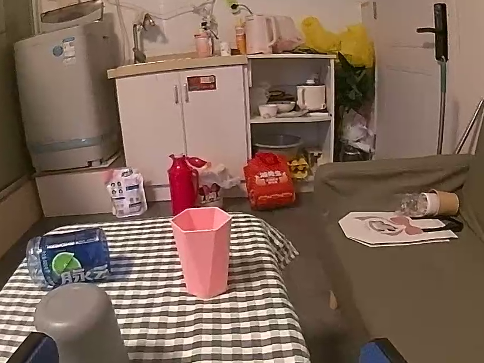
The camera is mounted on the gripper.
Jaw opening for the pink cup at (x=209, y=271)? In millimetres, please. The pink cup at (x=209, y=271): about 57 mm.
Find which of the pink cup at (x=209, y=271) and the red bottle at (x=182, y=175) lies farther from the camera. The farther one is the red bottle.
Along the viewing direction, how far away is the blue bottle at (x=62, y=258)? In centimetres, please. The blue bottle at (x=62, y=258) sits about 44.2 cm away.
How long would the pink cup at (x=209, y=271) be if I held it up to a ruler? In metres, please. 0.108 m end to end.
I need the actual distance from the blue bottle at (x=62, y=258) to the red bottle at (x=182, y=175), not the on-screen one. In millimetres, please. The distance is about 1222 mm.
